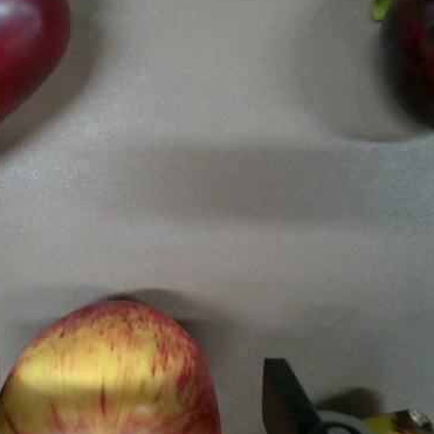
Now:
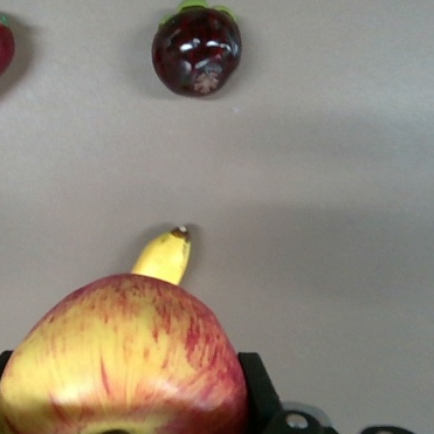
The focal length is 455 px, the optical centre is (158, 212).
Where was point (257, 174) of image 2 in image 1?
out of view
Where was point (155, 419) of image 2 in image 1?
moved
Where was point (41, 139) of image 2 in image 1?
[110, 217]
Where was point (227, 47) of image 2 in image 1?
out of view
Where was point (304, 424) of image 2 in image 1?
on the gripper
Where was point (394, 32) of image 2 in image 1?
out of view
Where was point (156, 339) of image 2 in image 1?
moved
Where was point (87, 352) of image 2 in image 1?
moved
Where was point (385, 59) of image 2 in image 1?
out of view
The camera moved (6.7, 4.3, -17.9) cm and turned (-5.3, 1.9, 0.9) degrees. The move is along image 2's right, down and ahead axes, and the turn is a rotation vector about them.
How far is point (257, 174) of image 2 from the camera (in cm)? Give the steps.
Same point in image 1: out of view, so can't triangulate
Depth ≈ 35.5 cm
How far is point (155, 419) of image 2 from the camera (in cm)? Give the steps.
Same point in image 1: it moved, so can't triangulate
Depth ≈ 11.0 cm
